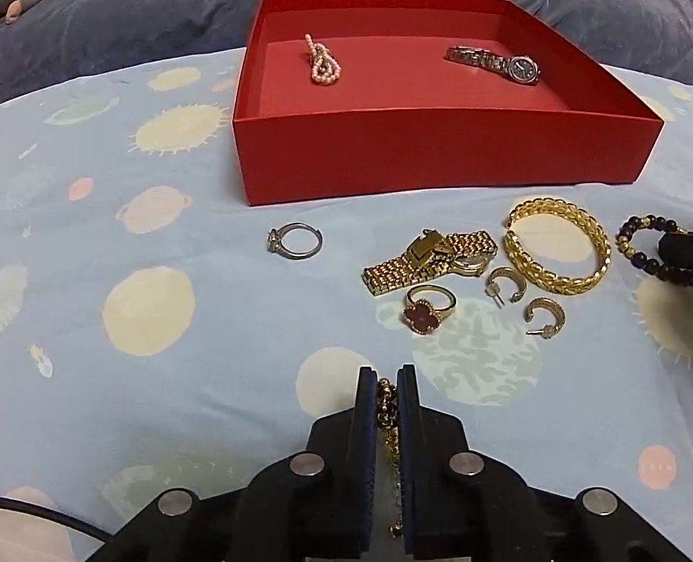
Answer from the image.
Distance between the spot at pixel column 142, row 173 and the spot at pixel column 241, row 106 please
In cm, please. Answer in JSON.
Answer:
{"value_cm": 8.2}
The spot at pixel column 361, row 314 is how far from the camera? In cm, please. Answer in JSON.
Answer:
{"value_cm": 16.9}
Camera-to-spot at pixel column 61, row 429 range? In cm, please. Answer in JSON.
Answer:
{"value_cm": 13.4}
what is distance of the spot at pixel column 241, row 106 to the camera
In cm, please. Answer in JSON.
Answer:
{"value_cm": 19.2}
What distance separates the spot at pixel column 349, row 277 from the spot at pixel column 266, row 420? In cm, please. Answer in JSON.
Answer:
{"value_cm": 7.0}
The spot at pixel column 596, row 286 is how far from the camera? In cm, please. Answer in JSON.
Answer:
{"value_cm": 17.7}
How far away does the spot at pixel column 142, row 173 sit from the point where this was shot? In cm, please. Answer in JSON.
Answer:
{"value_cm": 22.9}
